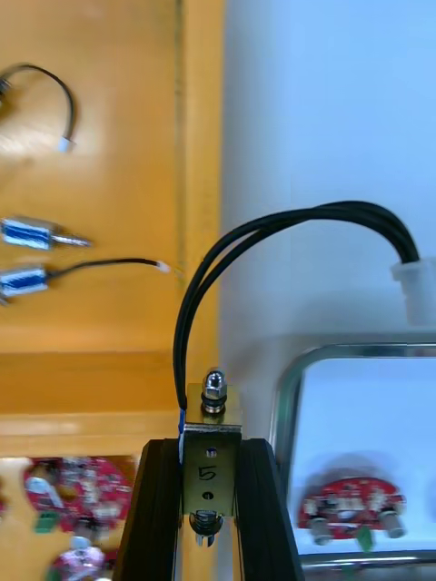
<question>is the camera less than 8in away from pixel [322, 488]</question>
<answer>no</answer>
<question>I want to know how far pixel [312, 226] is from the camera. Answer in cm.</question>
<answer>24.6cm</answer>
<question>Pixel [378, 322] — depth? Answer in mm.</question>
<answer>269mm</answer>
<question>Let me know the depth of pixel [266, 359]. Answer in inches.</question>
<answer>10.7in</answer>
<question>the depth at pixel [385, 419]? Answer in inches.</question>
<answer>11.5in</answer>
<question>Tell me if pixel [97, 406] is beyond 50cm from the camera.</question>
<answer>no</answer>
